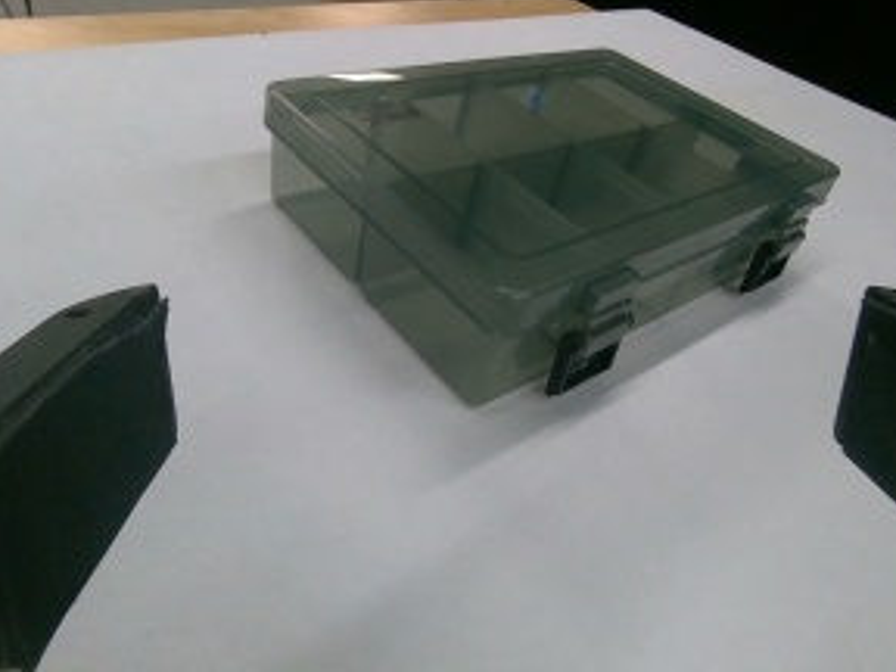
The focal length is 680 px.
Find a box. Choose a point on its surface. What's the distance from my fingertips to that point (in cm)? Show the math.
Where the fingertips would meet: at (492, 311), depth ~ 11.2 cm
Box: at (530, 241), depth ~ 19.2 cm
Forward = object depth - fingertip depth = 19.2 - 11.2 = 8.0 cm
Right of the fingertips ~ 1.8 cm
Down from the fingertips ~ -1.8 cm
Straight-line distance = sqrt(forward**2 + right**2 + down**2) = sqrt(8.0**2 + 1.8**2 + (-1.8)**2) = 8.4 cm
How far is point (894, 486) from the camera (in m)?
0.087
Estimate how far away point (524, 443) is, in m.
0.196
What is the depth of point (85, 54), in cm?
33.7
